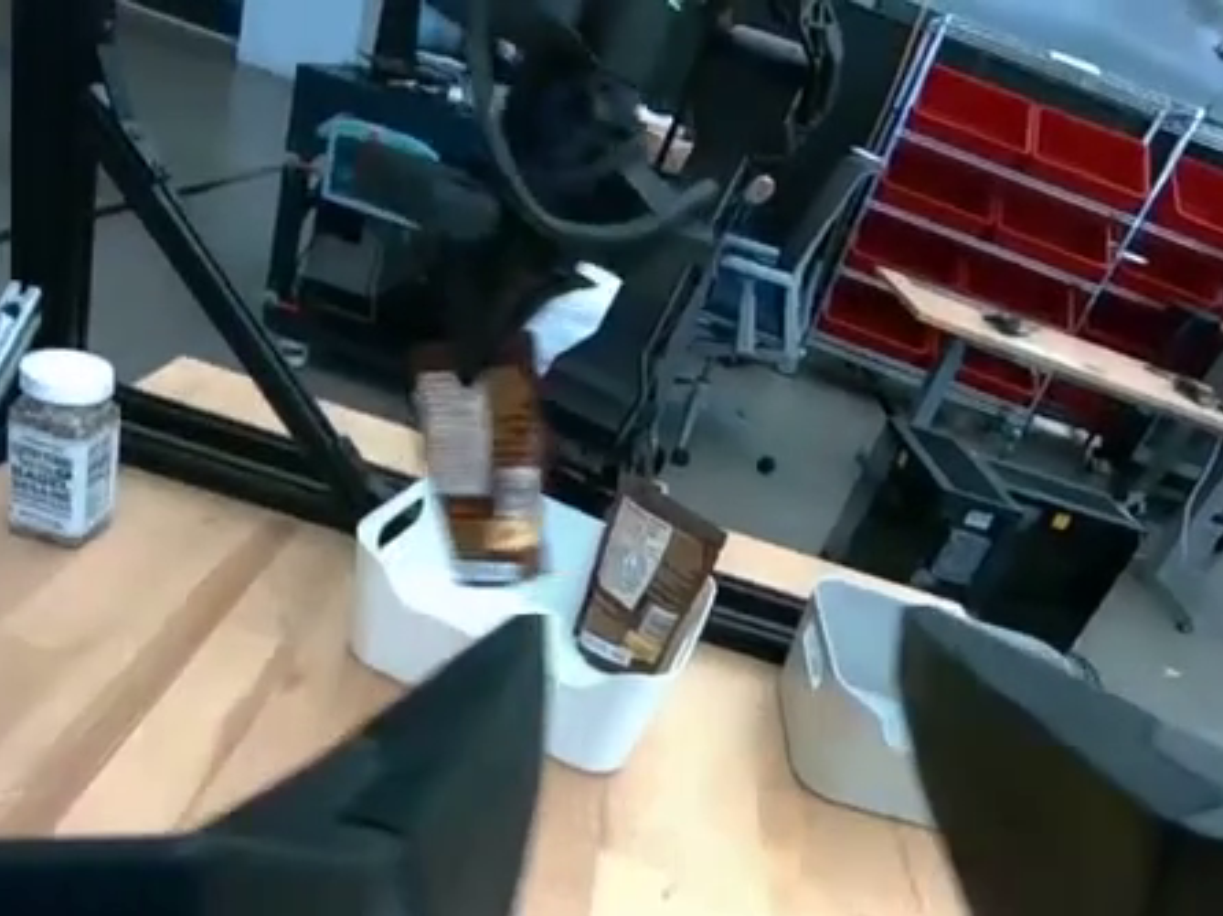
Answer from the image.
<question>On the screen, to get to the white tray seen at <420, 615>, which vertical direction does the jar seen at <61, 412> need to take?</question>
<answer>down</answer>
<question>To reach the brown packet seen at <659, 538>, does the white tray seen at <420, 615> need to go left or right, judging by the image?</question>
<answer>right</answer>
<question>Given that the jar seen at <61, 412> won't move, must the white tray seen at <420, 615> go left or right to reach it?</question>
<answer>left</answer>
